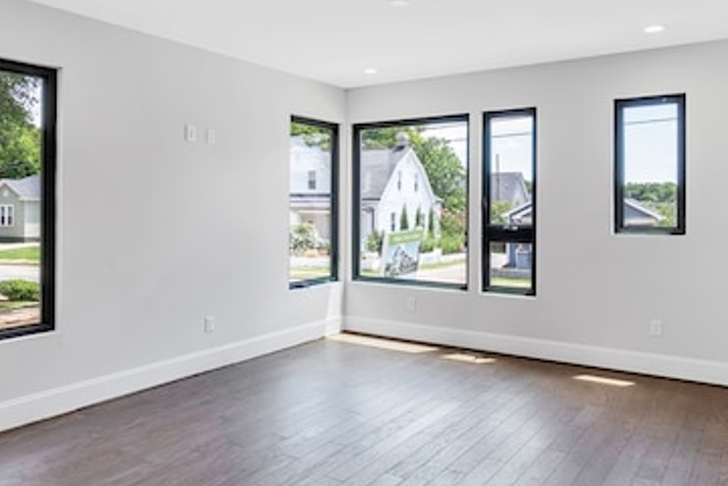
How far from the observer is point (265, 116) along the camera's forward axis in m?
5.51

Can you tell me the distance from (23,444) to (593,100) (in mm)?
4758

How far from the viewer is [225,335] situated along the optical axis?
526cm

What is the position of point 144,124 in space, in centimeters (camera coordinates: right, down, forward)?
(-162, -89, 450)

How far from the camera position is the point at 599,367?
16.7 feet

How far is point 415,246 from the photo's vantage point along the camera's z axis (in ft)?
20.6

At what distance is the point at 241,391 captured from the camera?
14.9ft

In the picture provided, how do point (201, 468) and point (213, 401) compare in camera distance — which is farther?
point (213, 401)

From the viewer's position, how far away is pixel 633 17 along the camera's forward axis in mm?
3865

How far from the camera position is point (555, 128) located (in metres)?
5.18

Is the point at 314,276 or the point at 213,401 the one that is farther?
the point at 314,276

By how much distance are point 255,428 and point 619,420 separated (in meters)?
2.30

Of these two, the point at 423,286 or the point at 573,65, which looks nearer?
the point at 573,65

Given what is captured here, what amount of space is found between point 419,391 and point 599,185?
2.28 meters

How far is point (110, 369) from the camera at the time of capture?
441 centimetres

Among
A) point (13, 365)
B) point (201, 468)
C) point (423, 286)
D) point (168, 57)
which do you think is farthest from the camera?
point (423, 286)

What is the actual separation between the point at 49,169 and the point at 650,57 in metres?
4.56

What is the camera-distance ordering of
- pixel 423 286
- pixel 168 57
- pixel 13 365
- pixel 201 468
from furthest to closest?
pixel 423 286 → pixel 168 57 → pixel 13 365 → pixel 201 468

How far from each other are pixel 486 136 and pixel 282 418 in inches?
124

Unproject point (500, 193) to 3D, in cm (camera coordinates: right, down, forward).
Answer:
(130, -48, 561)

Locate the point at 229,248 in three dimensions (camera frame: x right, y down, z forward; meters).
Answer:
(-1.14, 0.03, 5.25)

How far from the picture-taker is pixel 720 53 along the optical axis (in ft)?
14.5

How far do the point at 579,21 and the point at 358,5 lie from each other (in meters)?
1.54
